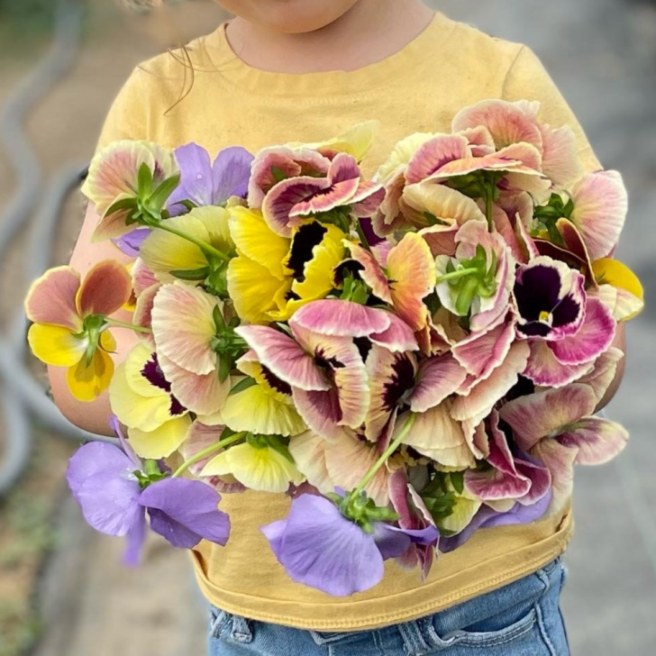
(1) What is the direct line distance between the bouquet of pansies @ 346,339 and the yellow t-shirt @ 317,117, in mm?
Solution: 340 millimeters.
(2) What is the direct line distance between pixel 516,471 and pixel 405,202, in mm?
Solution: 150 millimeters.
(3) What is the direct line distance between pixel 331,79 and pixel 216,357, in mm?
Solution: 337 millimeters.
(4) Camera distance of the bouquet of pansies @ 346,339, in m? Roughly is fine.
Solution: 0.69 meters.
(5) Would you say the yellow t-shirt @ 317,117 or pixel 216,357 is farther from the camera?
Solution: The yellow t-shirt @ 317,117.
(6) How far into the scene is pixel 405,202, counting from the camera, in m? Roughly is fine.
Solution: 0.72 meters.
